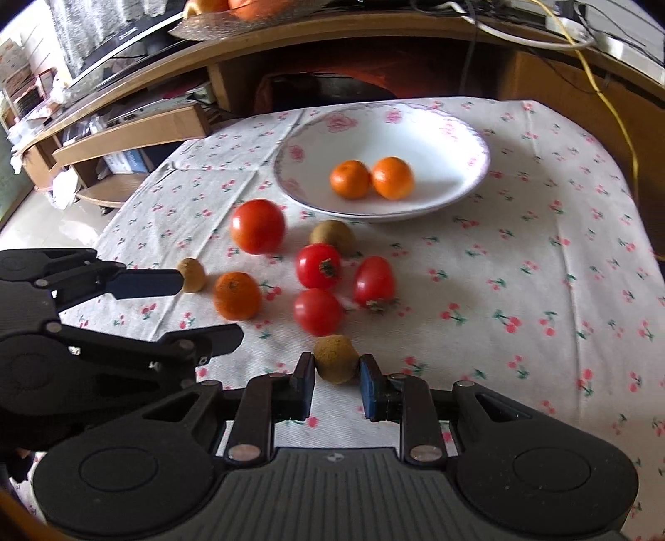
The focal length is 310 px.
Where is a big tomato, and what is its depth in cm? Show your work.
Pixel: (257, 222)
Edge pixels: (258, 199), (258, 254)
Size in the image = 254 - 199 = 55 px
Real size: about 4.0 cm
Depth = focal length * real size / size in the image = 310 * 4.0 / 55 = 22.5 cm
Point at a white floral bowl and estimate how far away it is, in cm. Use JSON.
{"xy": [447, 155], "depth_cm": 25.4}
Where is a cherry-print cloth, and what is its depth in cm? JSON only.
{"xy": [532, 291], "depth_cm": 17.7}
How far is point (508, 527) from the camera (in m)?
0.033
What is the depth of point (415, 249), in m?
0.215
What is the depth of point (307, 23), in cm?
25.9
